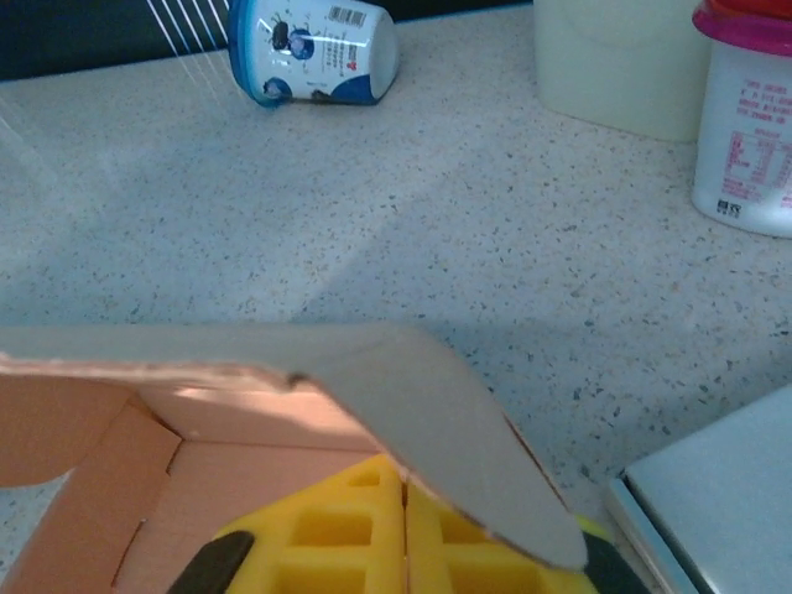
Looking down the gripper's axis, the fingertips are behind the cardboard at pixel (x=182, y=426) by 10.2 centimetres.
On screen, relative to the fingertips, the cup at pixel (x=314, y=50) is higher.
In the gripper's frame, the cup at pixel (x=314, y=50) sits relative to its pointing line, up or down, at 8.2 centimetres up.
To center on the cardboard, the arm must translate left.
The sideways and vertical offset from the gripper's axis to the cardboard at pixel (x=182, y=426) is 9.9 centimetres left and 7.4 centimetres down.
